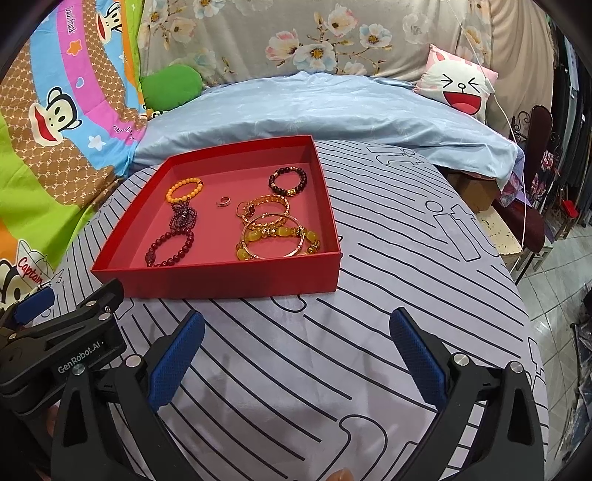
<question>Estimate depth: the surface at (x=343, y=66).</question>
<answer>It's roughly 0.919 metres from the lens.</answer>
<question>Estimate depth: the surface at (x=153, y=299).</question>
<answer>It's roughly 0.197 metres from the lens.</answer>
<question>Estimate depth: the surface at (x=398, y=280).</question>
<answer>It's roughly 0.191 metres from the lens.</answer>
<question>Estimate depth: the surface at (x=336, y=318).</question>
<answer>It's roughly 0.174 metres from the lens.</answer>
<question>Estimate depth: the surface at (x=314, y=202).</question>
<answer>It's roughly 0.275 metres from the lens.</answer>
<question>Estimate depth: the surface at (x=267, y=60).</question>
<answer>It's roughly 0.887 metres from the lens.</answer>
